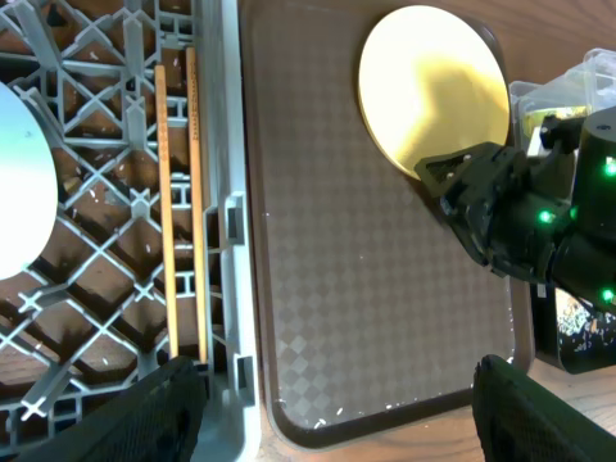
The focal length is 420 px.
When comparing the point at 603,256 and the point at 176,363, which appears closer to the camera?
the point at 176,363

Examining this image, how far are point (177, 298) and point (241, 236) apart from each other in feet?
0.31

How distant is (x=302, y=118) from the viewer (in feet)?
1.24

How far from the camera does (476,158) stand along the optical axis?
1.067 ft

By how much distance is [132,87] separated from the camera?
311 millimetres

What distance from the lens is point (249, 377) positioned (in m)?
0.25

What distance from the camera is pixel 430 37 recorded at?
43.1 cm

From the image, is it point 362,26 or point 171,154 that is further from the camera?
point 362,26

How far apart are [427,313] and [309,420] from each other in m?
0.15

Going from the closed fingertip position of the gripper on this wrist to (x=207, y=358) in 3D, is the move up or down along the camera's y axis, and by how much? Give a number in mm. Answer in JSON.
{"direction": "down", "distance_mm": 61}

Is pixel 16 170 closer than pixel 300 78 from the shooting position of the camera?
Yes

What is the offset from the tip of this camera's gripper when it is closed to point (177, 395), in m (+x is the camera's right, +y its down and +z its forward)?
(-0.030, -0.001, -0.011)

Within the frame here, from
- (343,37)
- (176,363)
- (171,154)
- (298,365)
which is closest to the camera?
(176,363)

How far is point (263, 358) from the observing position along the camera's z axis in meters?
0.34

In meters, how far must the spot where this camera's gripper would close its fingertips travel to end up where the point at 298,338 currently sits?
0.27

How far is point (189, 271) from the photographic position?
319mm

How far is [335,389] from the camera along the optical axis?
368 mm

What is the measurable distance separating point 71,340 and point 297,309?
16.7cm

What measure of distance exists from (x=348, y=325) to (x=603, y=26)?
556mm

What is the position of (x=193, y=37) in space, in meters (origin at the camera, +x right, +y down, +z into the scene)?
(-0.089, -0.150, 0.328)

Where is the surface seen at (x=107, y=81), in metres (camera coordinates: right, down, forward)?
(-0.145, -0.108, 0.309)

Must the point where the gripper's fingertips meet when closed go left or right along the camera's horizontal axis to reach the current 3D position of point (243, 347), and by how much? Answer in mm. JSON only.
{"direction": "left", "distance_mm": 42}

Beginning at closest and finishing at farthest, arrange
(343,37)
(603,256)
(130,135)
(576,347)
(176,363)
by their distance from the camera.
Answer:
(176,363) → (603,256) → (130,135) → (343,37) → (576,347)

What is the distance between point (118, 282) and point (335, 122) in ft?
0.75

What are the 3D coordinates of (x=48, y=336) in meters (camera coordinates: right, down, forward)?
(-0.174, 0.071, 0.288)

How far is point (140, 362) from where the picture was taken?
301 mm

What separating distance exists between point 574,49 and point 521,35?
0.317ft
